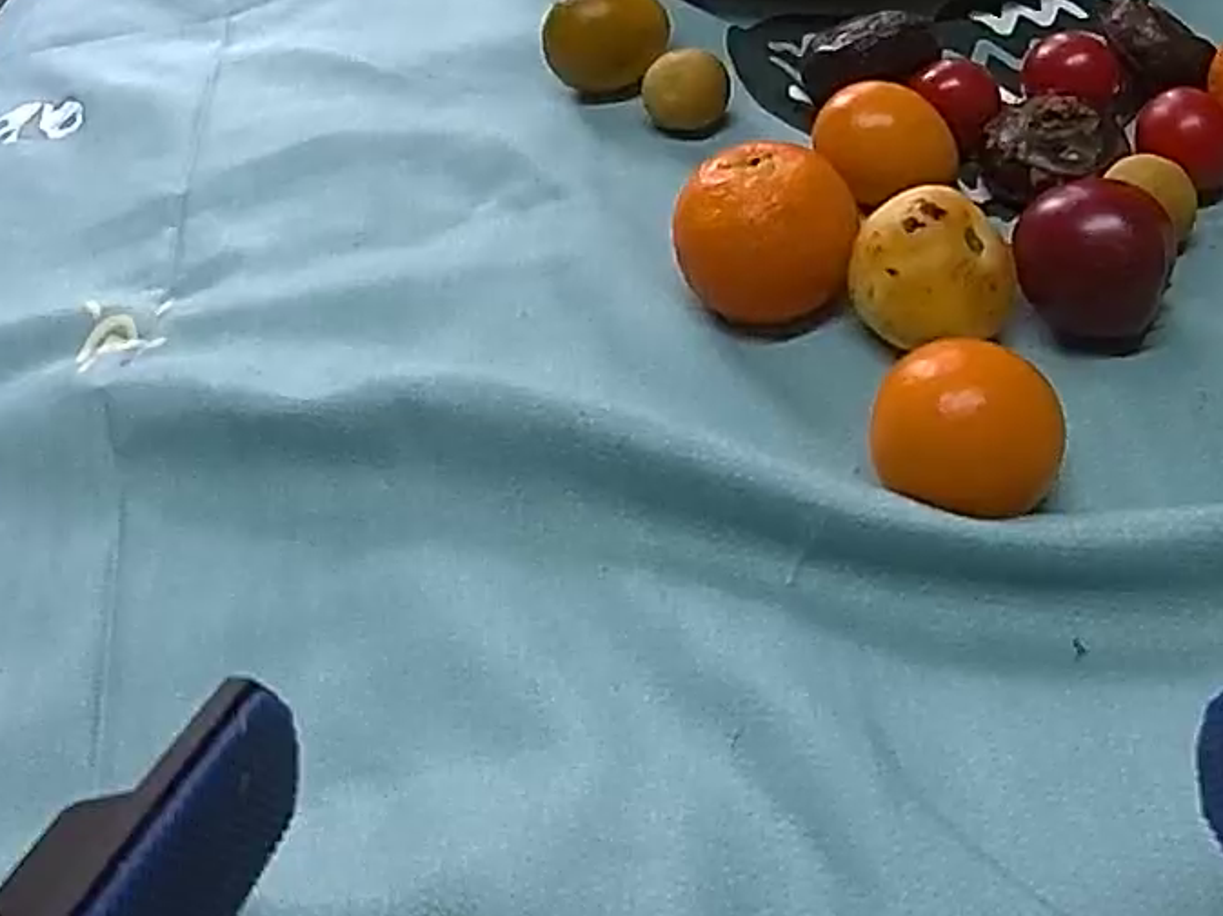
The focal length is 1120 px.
the fruit near (971, 422) camera range (cm):
21.2
the fruit near (971, 422) breadth (cm):
3.9
